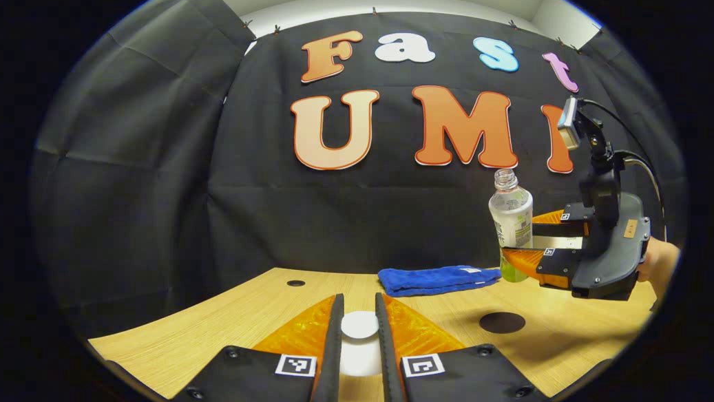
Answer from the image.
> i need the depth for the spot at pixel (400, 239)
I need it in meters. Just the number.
0.697
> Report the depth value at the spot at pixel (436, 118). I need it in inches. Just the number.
25.9
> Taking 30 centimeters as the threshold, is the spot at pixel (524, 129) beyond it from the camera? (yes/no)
Yes
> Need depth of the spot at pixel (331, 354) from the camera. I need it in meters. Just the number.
0.073
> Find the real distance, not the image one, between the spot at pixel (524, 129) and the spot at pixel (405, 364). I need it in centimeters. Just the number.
89.3
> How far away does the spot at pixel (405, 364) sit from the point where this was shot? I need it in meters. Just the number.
0.060
